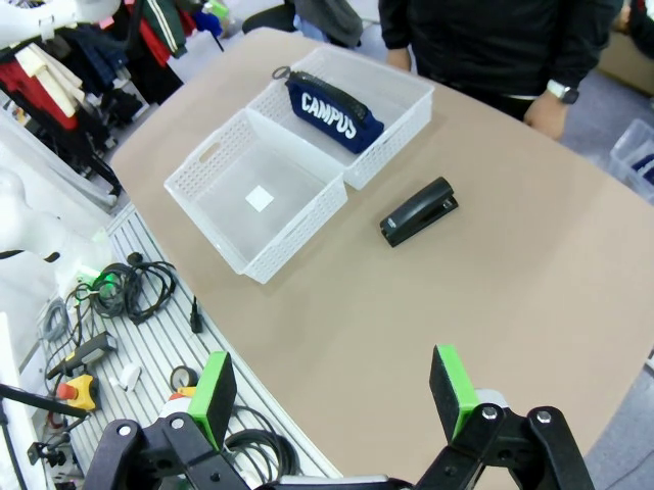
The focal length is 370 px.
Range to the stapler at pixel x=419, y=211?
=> 49.7 cm
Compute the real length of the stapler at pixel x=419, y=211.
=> 11.6 cm
